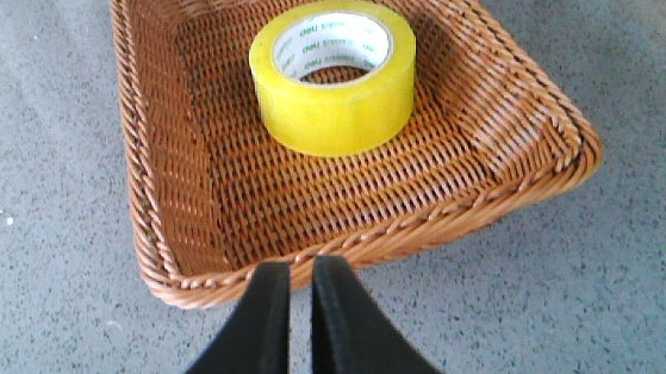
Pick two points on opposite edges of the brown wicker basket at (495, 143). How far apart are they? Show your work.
True size ≈ 23.5 cm
Edge pixels: (126, 143), (512, 41)
Apparent size = √((512 - 126)² + (143 - 41)²) = 399 px
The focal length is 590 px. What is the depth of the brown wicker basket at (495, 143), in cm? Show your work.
Distance from the camera = focal length · true size / apparent size = 590 · 23.5 / 399 = 34.7 cm
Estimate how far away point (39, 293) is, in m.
0.35
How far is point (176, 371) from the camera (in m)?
0.31
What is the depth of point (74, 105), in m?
0.46
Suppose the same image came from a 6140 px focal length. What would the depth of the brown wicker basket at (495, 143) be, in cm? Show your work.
Distance from the camera = focal length · true size / apparent size = 6140 · 23.5 / 399 = 361.6 cm
